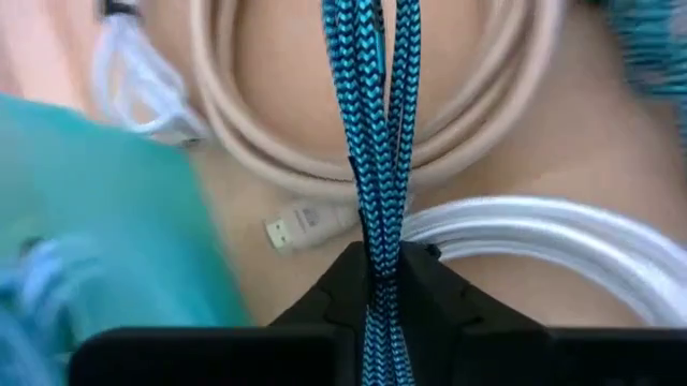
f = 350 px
Measured from the camera, the farther of the USB plug at column 292, row 227 and the white coil at column 558, row 241 is the USB plug.
The camera sees the spot at pixel column 657, row 61 at a depth of 4 in.
The estimated depth of the beige coil at column 268, row 139 from the camera is 5 in.
Between the spot at pixel column 181, row 150 and the spot at pixel column 632, row 121, the one more in the foreground is the spot at pixel column 632, row 121.
Comparing the spot at pixel column 342, row 194 and the spot at pixel column 237, row 44, the smaller distance from the camera belongs to the spot at pixel column 342, row 194.
A straight line from the white coil at column 558, row 241 to the USB plug at column 292, row 227 would be 4 in long.
The camera's distance to the spot at pixel column 214, row 212 comes out to 6 in.
The depth of the spot at pixel column 174, row 75 is 6 in.
